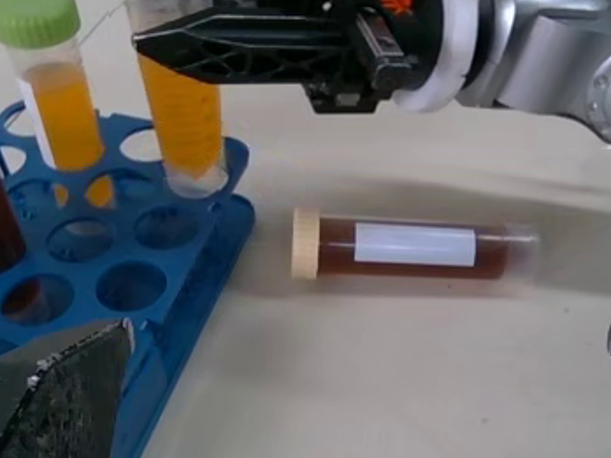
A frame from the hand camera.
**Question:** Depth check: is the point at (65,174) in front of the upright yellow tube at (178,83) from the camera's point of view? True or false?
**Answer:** False.

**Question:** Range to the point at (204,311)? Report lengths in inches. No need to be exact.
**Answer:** Approximately 12 inches.

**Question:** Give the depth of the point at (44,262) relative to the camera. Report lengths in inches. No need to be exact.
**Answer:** Maybe 11 inches.

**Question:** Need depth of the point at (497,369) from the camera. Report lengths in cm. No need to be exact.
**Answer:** I'd estimate 30 centimetres.

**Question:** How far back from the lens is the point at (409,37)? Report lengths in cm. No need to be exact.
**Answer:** I'd say 26 centimetres.

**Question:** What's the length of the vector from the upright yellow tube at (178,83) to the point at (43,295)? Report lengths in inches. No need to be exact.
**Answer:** Just about 4 inches.

